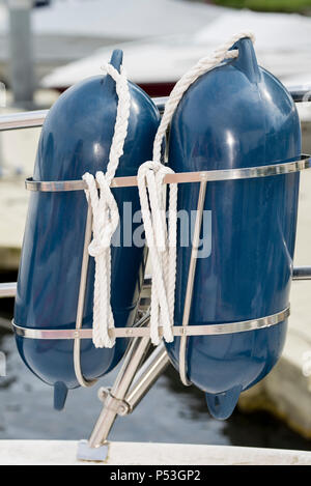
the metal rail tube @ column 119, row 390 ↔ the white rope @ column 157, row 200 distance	0.43 m
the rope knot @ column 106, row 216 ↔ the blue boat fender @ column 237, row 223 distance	0.19 m
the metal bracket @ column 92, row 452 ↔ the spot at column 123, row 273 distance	0.45 m
